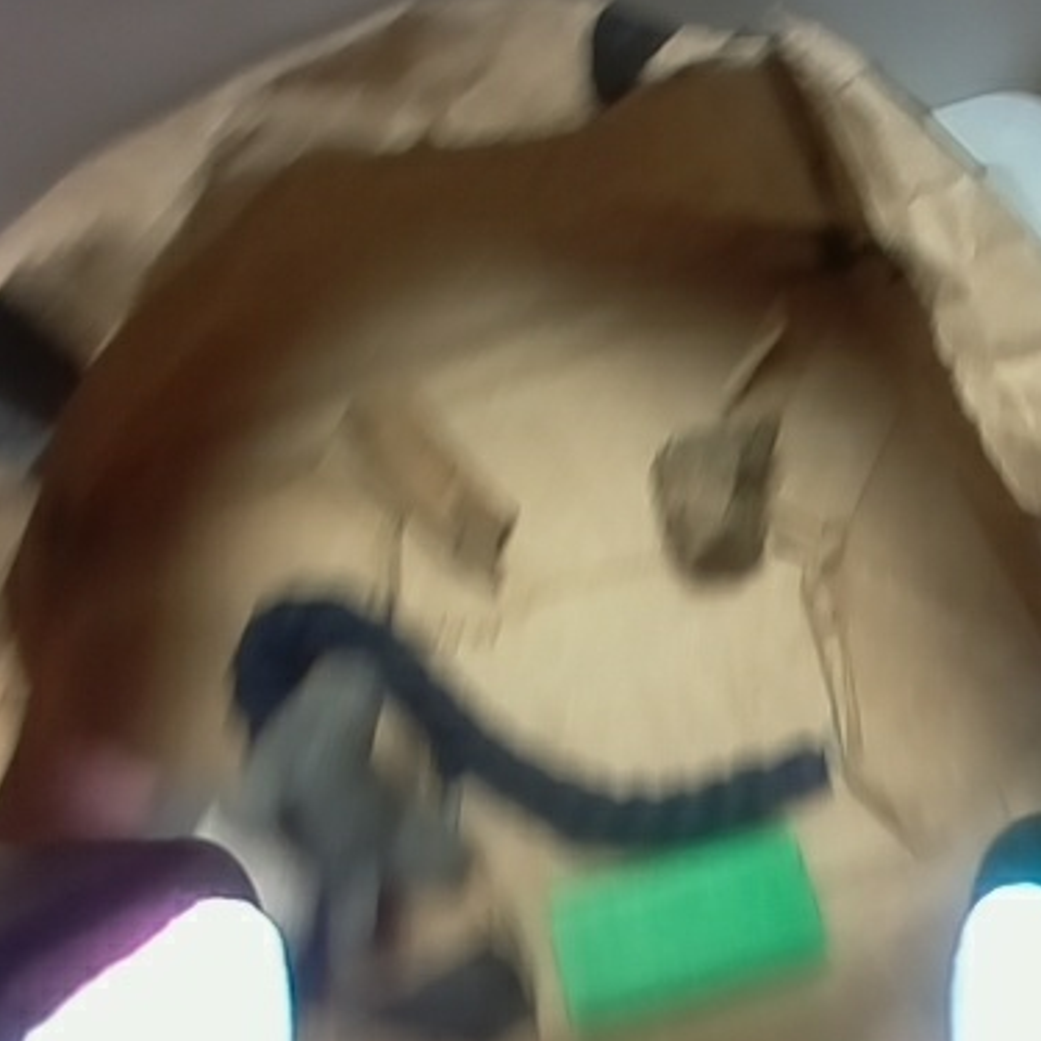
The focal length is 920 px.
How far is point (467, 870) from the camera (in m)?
0.222
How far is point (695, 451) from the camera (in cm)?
23.2
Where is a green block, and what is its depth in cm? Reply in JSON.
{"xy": [687, 925], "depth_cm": 20.6}
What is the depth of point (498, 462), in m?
0.260
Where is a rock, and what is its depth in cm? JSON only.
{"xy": [714, 492], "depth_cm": 22.8}
